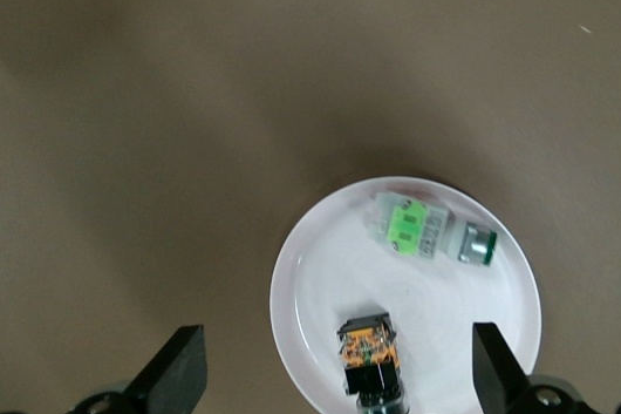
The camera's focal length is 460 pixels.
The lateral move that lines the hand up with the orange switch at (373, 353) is 1.5 centimeters right.
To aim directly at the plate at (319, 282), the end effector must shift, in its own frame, down.
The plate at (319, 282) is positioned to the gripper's left.
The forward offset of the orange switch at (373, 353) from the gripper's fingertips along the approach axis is 12.9 centimeters.
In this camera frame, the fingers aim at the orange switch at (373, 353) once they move down.
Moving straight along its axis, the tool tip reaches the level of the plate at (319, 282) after 16.5 centimeters.
